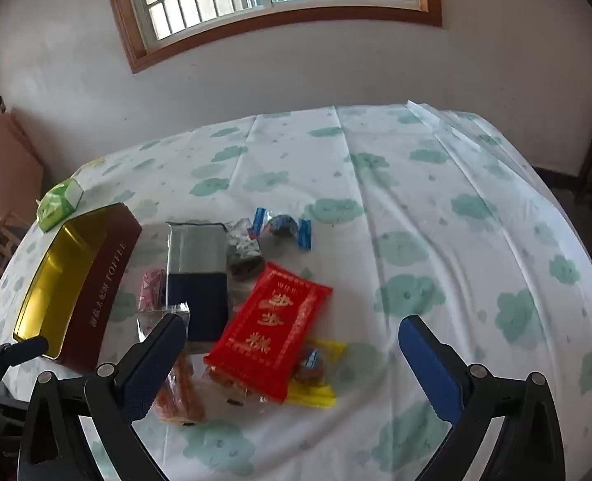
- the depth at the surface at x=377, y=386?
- It's 0.160 meters away.
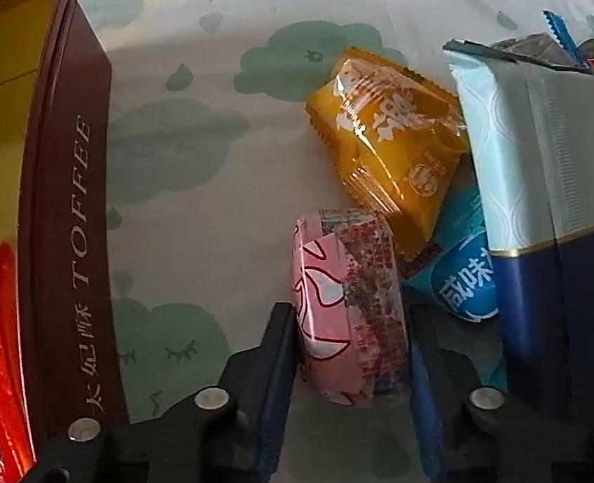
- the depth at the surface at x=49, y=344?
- It's 0.095 meters away.
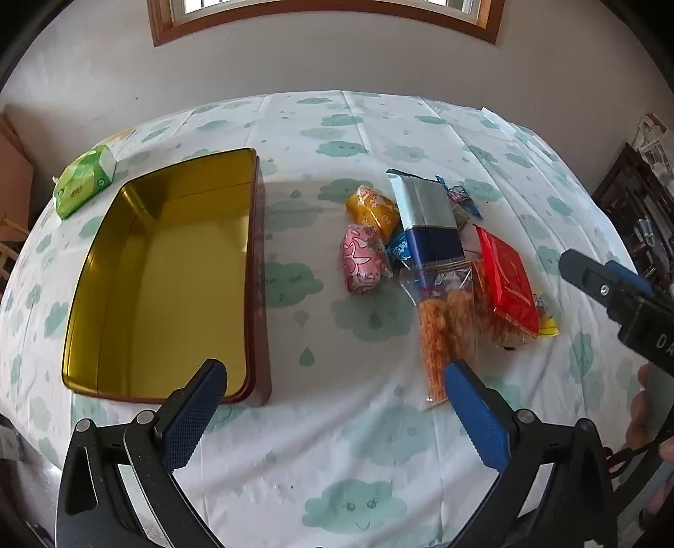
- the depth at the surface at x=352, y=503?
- It's 0.129 meters away.
